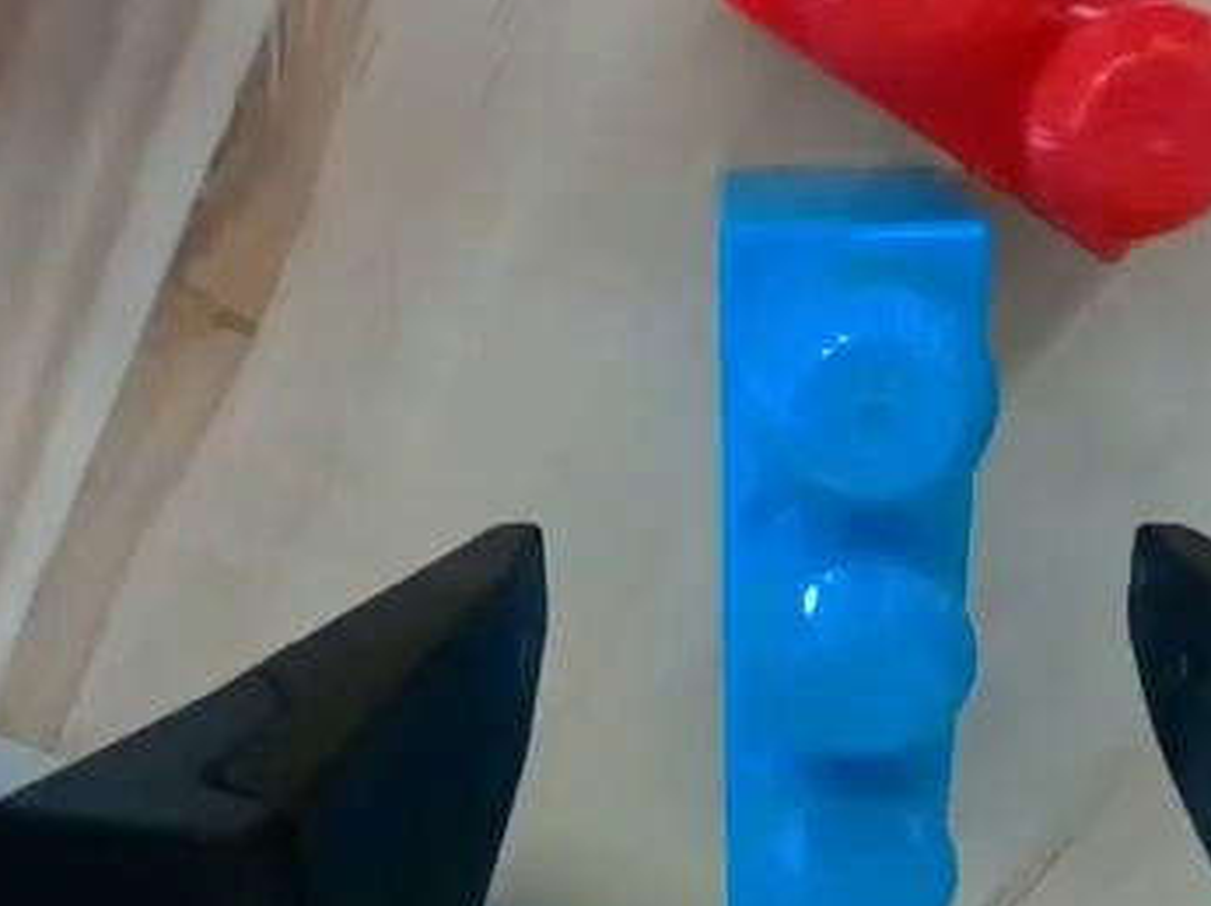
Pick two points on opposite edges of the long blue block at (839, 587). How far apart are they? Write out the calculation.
Actual span ≈ 2.9 cm
Opposite edges: (722, 587), (967, 587)
Span in the image = 967 - 722 = 245 px
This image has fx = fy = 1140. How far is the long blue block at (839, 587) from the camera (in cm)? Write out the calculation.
Distance from the camera = focal length * actual span / span in the image = 1140 * 2.9 / 245 = 13.5 cm
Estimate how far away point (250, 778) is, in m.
0.06
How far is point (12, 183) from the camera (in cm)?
16.1
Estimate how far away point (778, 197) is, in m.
0.14
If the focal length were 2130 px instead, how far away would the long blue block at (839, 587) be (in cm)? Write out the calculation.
Distance from the camera = focal length * actual span / span in the image = 2130 * 2.9 / 245 = 25.2 cm
